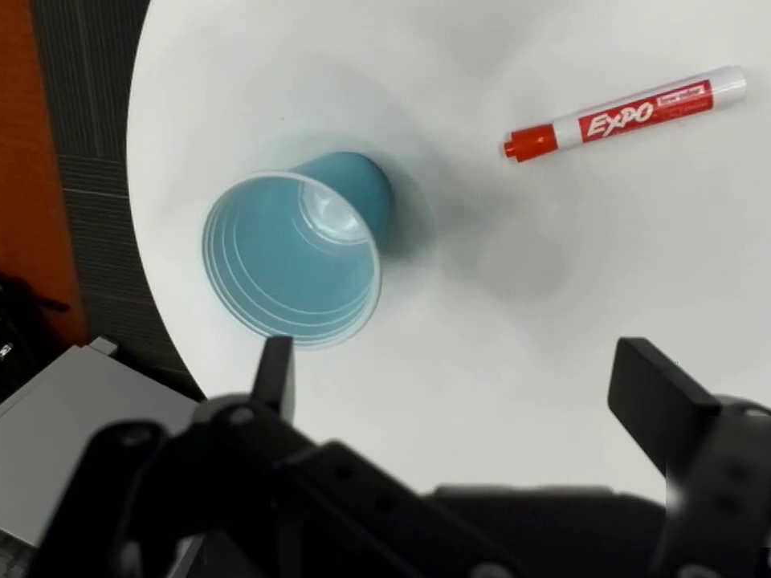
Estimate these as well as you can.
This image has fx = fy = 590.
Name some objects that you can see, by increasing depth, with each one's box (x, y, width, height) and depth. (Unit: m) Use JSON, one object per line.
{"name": "red Expo marker", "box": [504, 66, 242, 96], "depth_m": 0.300}
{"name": "blue plastic cup", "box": [202, 152, 190, 196], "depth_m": 0.364}

